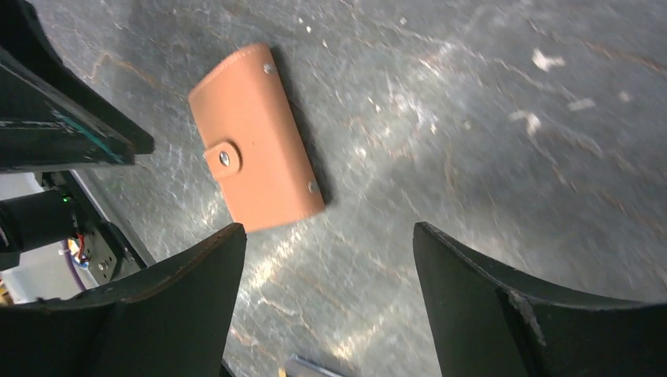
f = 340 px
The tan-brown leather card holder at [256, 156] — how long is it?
It comes to about 10.4 cm.
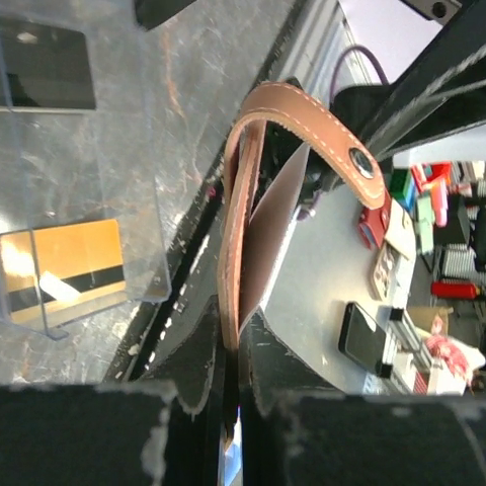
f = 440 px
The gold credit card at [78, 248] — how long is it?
It comes to about 8.8 cm.
